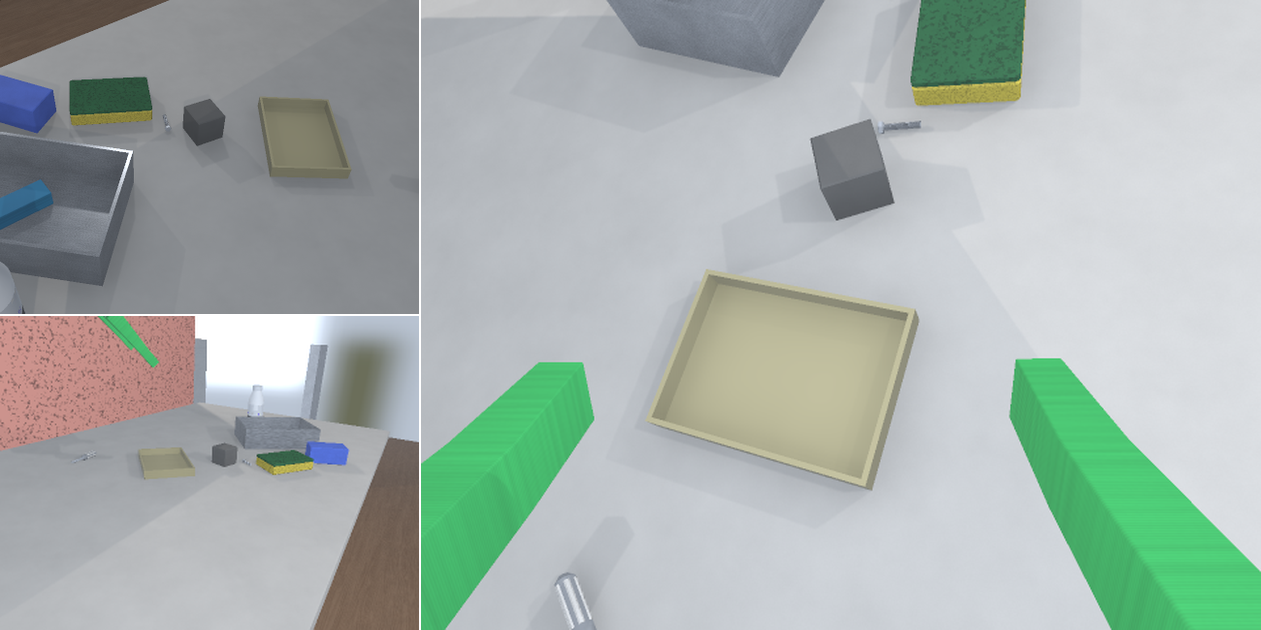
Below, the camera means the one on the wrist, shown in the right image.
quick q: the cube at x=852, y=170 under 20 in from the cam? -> yes
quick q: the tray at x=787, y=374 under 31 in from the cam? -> yes
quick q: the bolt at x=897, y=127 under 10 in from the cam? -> no
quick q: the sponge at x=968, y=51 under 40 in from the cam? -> yes
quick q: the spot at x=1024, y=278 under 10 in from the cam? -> no
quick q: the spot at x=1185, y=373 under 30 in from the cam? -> yes
